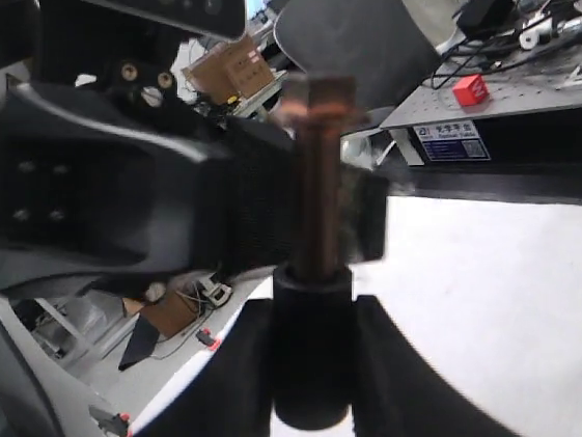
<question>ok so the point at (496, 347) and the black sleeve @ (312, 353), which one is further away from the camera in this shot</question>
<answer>the point at (496, 347)</answer>
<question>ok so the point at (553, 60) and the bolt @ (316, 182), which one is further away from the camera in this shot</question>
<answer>the point at (553, 60)</answer>
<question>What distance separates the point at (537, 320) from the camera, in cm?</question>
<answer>43.2 centimeters</answer>
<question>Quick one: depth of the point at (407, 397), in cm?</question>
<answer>8.3 centimeters</answer>
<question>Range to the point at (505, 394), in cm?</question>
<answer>39.8 centimeters</answer>
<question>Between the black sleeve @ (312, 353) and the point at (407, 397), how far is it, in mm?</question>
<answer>27 millimeters</answer>
